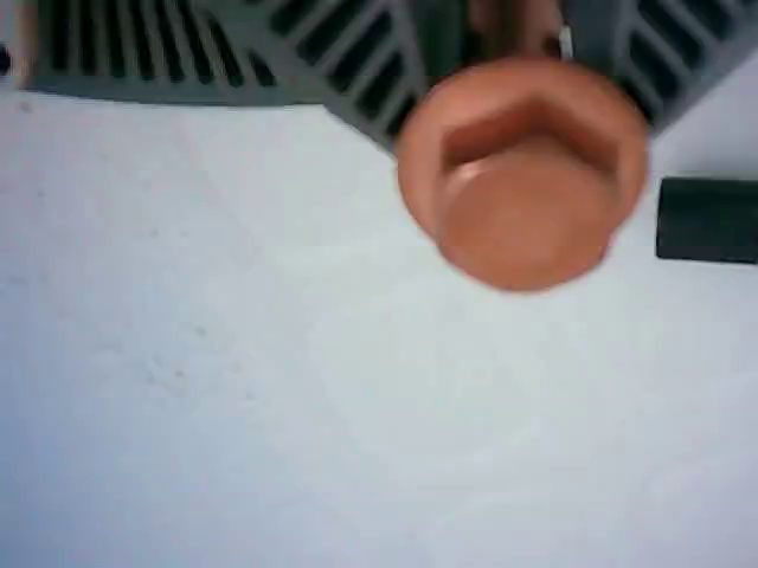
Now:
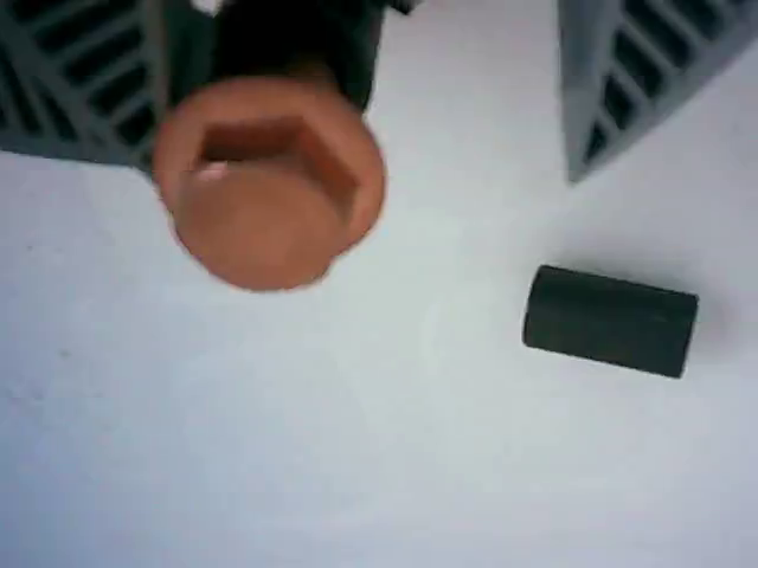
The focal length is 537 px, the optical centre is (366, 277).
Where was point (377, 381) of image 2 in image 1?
[343, 398]
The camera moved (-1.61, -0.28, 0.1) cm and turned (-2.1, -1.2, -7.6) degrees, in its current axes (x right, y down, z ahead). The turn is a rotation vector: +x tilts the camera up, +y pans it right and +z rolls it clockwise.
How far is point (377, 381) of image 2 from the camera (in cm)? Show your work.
Match in image 1: (343, 398)
Lens distortion: small
Corrected for the turn = (343, 398) rotated by (2.1, 1.2, 7.6) degrees = (340, 374)
Parallax in x = 340 - 377 = -37 px
Pixels from centre = 340 - 366 = -26 px
Depth = (focal length * move right - pixels from centre * move ahead) / parallax = (537 * (-1.61) - (-26) * 0.1) / (-37) = (-864.57 - (-2.6)) / (-37) = -861.97 / (-37) = 23.3 cm
